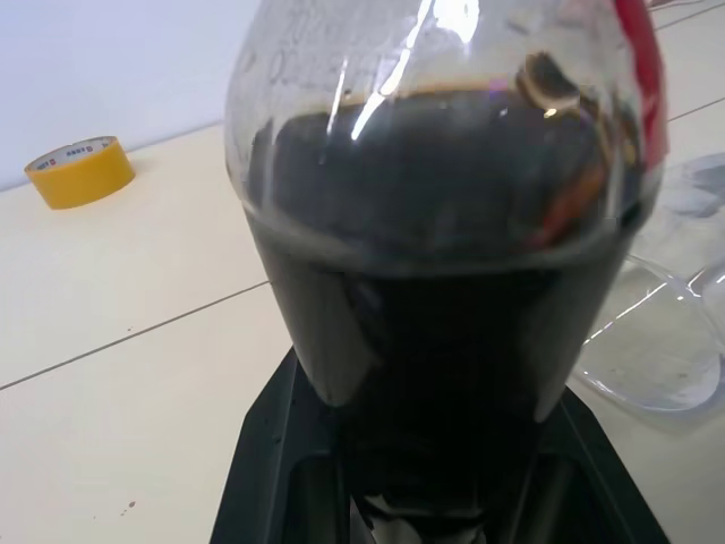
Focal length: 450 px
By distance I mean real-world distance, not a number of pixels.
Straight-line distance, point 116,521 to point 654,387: 7 inches.
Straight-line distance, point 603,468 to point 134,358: 9 inches.
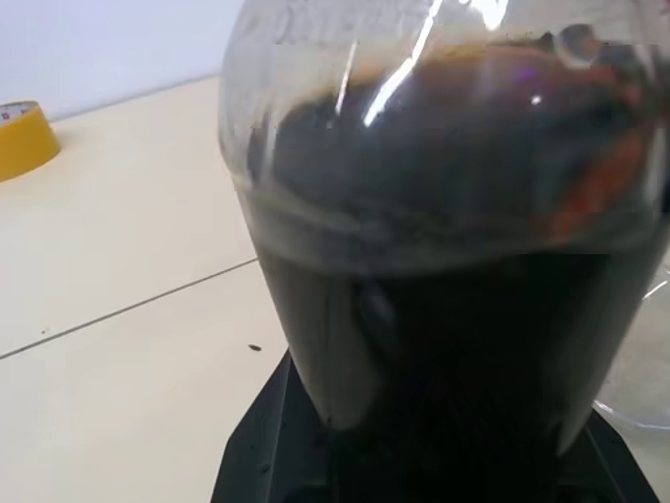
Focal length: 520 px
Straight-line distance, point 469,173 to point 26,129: 18 inches.
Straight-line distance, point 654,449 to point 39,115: 19 inches.
